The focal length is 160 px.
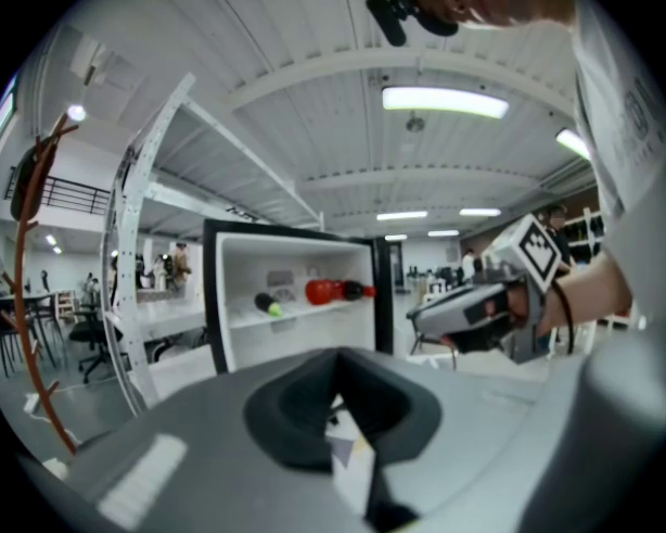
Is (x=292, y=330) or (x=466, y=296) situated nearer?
(x=466, y=296)

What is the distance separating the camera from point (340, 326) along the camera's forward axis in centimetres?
54.9

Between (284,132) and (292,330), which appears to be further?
(284,132)

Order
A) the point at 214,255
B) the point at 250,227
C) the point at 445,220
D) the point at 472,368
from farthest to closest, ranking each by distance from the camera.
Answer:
the point at 445,220
the point at 472,368
the point at 250,227
the point at 214,255

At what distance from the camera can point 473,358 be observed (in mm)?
1496

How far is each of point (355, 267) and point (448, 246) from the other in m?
6.338

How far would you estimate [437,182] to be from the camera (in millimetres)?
2685

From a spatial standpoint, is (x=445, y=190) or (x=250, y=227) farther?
(x=445, y=190)

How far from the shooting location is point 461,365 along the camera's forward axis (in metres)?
1.452

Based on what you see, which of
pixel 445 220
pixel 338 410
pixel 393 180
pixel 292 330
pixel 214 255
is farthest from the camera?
pixel 445 220

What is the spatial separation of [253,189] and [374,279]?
3.918 ft

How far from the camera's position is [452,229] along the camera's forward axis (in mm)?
4911

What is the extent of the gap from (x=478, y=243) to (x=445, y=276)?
6.344 feet

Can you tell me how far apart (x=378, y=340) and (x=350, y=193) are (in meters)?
3.306

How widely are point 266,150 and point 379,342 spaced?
2.183m

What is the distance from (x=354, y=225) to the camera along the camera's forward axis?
4.953 meters

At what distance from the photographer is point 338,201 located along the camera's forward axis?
3562 millimetres

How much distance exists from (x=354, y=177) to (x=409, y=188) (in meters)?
1.275

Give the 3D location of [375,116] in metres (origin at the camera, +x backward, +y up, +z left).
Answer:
(-1.421, 1.678, -0.472)

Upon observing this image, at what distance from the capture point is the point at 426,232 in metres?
4.994

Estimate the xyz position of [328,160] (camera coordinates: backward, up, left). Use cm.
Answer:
(-220.7, 159.8, 7.7)

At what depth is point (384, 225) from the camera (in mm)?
4962

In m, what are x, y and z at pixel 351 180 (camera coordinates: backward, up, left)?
(-2.565, 1.447, -0.317)
